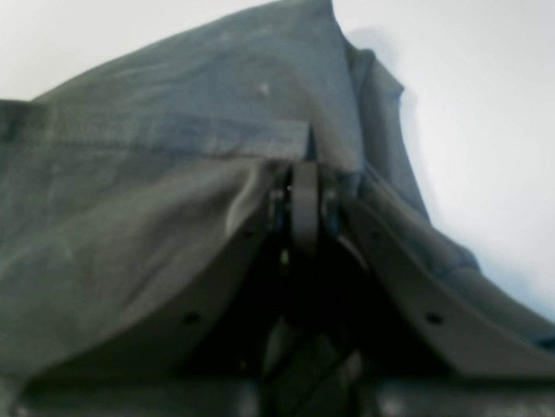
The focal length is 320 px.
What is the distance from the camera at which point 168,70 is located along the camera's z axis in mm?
182

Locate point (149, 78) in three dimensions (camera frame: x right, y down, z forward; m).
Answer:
(-0.070, -0.072, 0.182)

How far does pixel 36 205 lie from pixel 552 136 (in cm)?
27.3

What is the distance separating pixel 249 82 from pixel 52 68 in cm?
16.3

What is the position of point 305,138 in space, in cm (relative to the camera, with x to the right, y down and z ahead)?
(1.4, -3.4, 15.4)

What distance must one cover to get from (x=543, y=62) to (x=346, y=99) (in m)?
0.13

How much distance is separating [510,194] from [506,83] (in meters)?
0.07

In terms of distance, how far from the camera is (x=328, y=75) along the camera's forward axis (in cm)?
16.7

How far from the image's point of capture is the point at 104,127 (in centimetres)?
16.7

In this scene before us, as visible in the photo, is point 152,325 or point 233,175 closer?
point 152,325

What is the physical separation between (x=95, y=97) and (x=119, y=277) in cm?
10.2

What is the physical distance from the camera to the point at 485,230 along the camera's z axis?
0.511 ft

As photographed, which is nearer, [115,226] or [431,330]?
[431,330]

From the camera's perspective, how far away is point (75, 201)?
164 mm

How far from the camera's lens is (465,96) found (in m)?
0.18

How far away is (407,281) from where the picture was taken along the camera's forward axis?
0.216ft

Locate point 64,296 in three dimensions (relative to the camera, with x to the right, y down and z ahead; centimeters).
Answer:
(-9.2, 3.8, 14.7)

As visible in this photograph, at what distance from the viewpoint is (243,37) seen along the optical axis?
187 millimetres

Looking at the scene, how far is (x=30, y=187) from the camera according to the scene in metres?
0.17

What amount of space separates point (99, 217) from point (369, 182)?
0.13 metres
